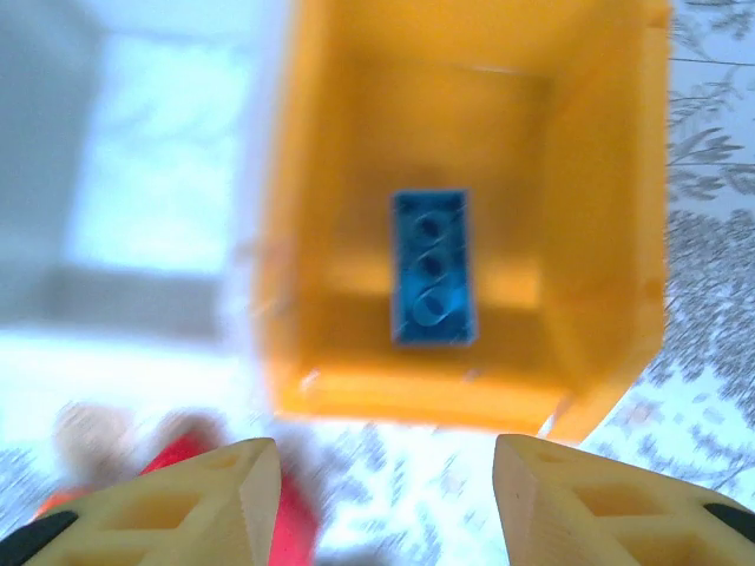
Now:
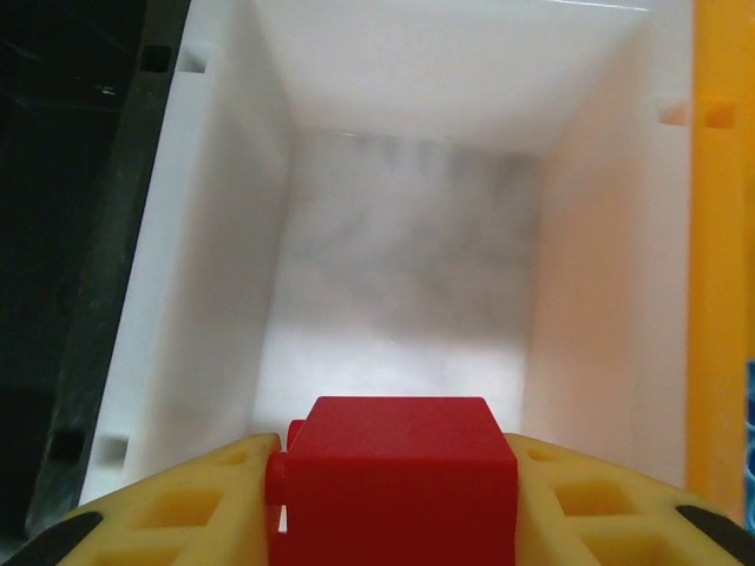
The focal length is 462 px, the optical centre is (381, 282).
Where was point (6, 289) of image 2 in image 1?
out of view
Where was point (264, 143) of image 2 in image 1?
[48, 29]
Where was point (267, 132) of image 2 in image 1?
[50, 21]
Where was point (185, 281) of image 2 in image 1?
out of view
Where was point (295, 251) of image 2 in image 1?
[102, 130]
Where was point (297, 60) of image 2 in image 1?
out of view
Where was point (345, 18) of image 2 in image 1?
out of view
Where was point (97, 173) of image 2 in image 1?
out of view
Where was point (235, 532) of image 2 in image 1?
on the gripper
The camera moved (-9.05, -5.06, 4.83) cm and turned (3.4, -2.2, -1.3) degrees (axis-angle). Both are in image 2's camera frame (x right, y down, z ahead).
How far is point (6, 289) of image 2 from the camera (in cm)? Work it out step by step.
Same point in image 1: out of view, so can't triangulate
Depth ≈ 17.7 cm
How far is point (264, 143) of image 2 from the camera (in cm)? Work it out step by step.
Same point in image 1: (48, 29)
Lens distortion: small
Without the rotation = (48, 29) rotated by (-3.4, 2.2, 1.3) degrees = (89, 63)
Disparity in x = 89 − 264 = -175 px
Pixels from centre = 89 − 381 = -292 px
Depth = (focal length × move right − pixels from centre × move ahead) / disparity = (462 × (-9.05) − (-292) × 4.83) / (-175) = (-4181.1 − (-1410.36)) / (-175) = -2770.74 / (-175) = 15.8 cm
